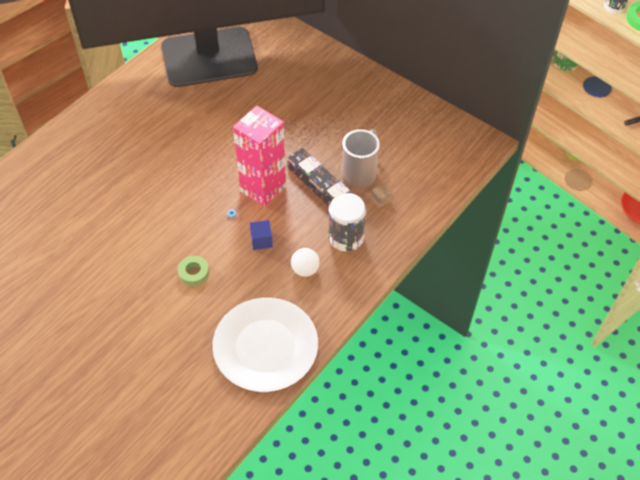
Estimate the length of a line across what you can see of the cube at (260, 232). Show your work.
Physical size ≈ 5.8 cm
Edges: (259, 221), (263, 248)
Size in pixels = sqrt((263 - 259)^2 + (248 - 221)^2) = 27 px
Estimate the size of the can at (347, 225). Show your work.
Physical size ≈ 12.2 cm
Edges: (347, 193), (347, 250)
Size in pixels = 250 - 193 = 57 px
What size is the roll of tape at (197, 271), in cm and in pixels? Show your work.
Physical size ≈ 6.1 cm
Edges: (178, 271), (208, 271)
Size in pixels = 208 - 178 = 30 px
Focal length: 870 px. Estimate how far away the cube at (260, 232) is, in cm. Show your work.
Depth = focal length * physical size / size in pixels = 870 * 5.8 / 27 = 186.9 cm
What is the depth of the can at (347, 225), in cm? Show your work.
Depth = focal length * physical size / size in pixels = 870 * 12.2 / 57 = 186.2 cm
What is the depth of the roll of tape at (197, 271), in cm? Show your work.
Depth = focal length * physical size / size in pixels = 870 * 6.1 / 30 = 176.9 cm
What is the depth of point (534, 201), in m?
3.072
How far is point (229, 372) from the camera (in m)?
1.651
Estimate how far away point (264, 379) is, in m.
1.648
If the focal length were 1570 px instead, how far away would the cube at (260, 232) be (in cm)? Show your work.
Depth = focal length * physical size / size in pixels = 1570 * 5.8 / 27 = 337.3 cm
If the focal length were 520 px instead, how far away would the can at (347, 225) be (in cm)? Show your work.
Depth = focal length * physical size / size in pixels = 520 * 12.2 / 57 = 111.3 cm
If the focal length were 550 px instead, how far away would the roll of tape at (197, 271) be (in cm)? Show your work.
Depth = focal length * physical size / size in pixels = 550 * 6.1 / 30 = 111.8 cm
